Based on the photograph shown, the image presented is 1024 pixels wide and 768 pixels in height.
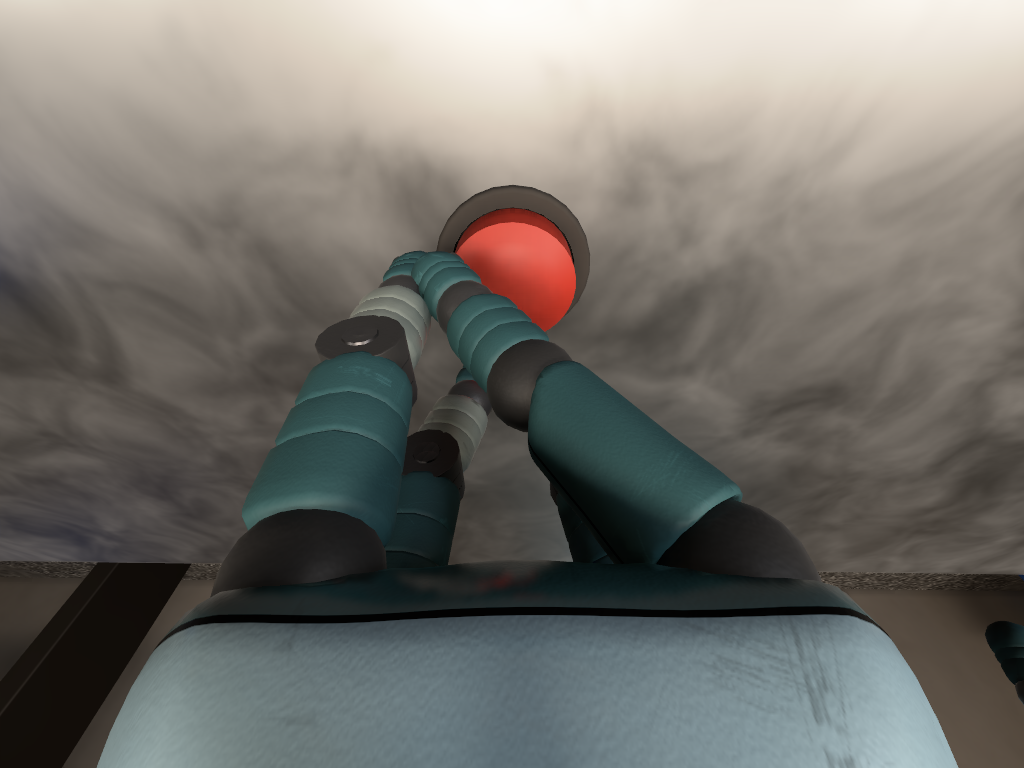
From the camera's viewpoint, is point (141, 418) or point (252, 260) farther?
point (141, 418)

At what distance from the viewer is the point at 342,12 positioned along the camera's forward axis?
0.370 feet

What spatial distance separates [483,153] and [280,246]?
0.096m

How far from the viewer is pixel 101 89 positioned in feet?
0.413

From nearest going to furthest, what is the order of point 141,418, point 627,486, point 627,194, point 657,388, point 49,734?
1. point 627,486
2. point 627,194
3. point 657,388
4. point 141,418
5. point 49,734

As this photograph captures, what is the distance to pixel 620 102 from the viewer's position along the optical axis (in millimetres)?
126

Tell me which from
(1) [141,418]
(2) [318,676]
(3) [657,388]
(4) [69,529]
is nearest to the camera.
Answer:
(2) [318,676]

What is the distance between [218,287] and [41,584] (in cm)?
405.3

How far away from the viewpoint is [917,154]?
0.135 metres

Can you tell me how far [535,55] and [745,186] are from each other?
9.0 cm

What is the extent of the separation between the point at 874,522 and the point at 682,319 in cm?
29.4

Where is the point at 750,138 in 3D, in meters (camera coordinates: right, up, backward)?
(0.085, 0.088, -0.133)

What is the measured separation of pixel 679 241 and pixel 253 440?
0.279 metres

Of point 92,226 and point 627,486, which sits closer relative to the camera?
point 627,486

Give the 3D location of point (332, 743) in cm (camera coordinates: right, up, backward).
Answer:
(-1.3, -2.5, -2.6)

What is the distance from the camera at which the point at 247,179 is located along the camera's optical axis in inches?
5.66

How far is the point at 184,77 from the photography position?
124mm

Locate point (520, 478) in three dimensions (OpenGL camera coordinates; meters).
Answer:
(0.006, -0.070, -0.276)

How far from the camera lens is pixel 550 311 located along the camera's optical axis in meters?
0.156

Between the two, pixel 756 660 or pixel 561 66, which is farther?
pixel 561 66

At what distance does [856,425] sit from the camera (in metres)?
0.232

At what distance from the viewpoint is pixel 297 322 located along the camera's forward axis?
0.614 ft

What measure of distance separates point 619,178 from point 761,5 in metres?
0.057
